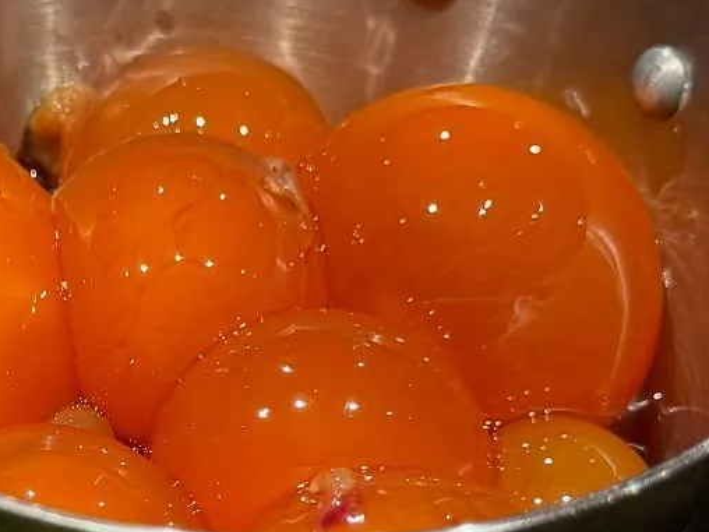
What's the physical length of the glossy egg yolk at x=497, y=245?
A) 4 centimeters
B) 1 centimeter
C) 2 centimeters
A
